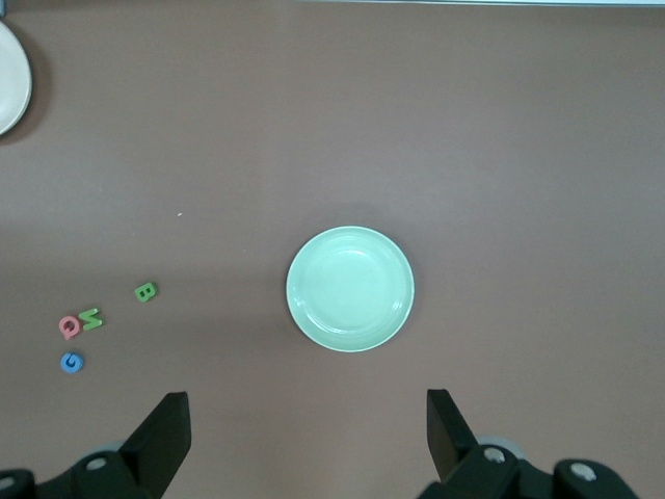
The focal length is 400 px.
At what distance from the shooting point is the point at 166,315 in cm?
65.5

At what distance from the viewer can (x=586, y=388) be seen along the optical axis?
0.656 metres

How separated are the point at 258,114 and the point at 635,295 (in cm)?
67.3

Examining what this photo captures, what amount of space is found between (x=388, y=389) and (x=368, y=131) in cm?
41.8

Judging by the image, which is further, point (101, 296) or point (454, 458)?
point (101, 296)

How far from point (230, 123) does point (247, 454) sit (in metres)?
0.545

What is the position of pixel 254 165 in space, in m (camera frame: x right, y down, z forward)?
(-0.129, -0.136, 0.640)

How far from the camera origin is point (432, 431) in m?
0.143

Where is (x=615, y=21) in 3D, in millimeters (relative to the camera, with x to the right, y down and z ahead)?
(435, -357, 619)

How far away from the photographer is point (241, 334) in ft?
2.154

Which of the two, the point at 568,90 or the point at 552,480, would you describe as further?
the point at 568,90

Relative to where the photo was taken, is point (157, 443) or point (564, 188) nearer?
point (157, 443)

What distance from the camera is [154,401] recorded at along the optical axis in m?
0.664

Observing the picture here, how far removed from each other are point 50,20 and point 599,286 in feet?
3.183

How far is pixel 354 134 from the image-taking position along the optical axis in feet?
2.082

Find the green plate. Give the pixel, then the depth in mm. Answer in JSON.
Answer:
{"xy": [351, 290], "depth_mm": 647}

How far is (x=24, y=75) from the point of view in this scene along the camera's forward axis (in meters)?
0.622

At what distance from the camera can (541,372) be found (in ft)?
2.149
